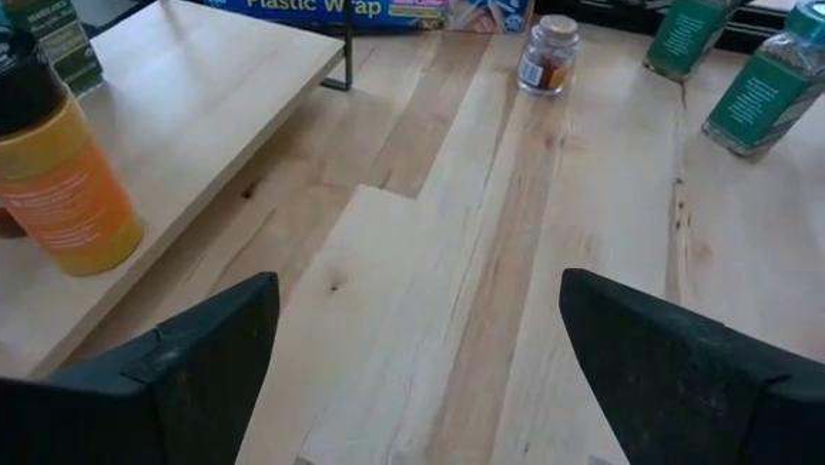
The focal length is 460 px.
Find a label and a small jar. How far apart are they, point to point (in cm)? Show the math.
Label: at (770, 96), depth: about 32.8 cm
Small jar: at (547, 59), depth: about 39.5 cm
Gap across the image: about 14.3 cm
Depth gap = 39.5 - 32.8 = 6.7 cm
Distance = sqrt(gap across the image^2 + depth gap^2) = sqrt(14.3^2 + 6.7^2) = 15.8 cm
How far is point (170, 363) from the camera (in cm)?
6.4
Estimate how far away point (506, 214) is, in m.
0.324
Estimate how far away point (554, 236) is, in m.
0.312
